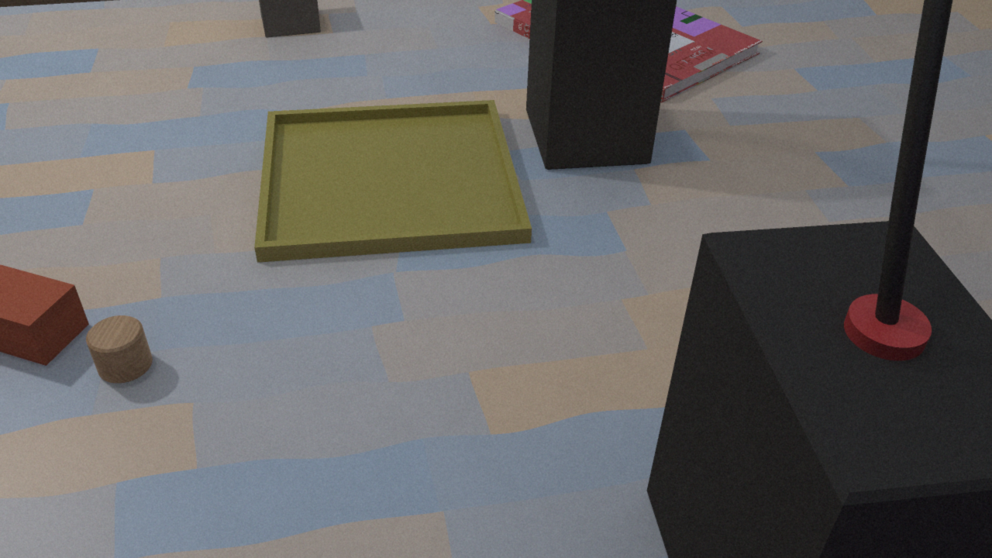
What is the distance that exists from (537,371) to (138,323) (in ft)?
0.622

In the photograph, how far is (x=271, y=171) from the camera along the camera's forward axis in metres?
0.545

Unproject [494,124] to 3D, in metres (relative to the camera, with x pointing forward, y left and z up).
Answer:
(0.587, 0.001, 0.102)

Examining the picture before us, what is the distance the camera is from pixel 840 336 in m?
0.249

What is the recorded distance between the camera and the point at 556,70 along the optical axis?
519 mm

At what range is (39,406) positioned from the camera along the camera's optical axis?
0.405m

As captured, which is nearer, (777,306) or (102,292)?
(777,306)

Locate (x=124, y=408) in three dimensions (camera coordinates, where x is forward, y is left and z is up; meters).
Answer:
(0.406, 0.170, -0.059)

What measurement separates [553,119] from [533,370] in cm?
18.0

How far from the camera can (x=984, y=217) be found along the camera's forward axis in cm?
53.7

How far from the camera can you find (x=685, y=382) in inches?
12.39

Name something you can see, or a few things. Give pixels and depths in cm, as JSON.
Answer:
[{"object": "cylinder", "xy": [119, 349], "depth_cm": 40.4}]

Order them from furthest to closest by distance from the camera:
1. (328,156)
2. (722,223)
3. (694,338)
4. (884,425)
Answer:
(328,156), (722,223), (694,338), (884,425)

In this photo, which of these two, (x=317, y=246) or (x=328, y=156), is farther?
(x=328, y=156)

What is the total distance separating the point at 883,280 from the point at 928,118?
0.150 feet

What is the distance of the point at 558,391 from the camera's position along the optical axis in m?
0.420

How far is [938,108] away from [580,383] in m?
0.392

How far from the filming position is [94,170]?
21.79 inches
